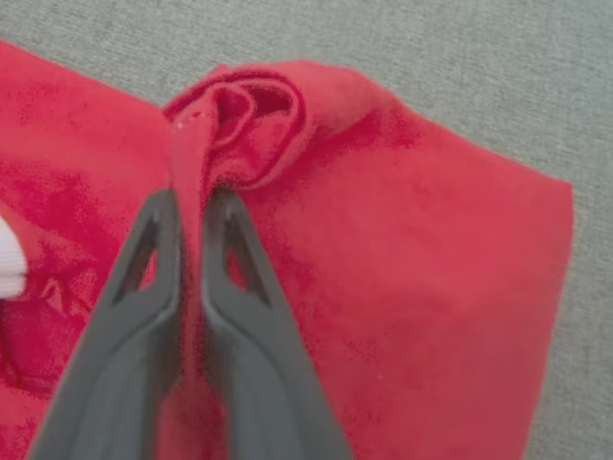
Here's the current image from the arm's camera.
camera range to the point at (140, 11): 22.1 centimetres
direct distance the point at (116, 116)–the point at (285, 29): 7.4 centimetres
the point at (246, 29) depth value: 22.5 centimetres
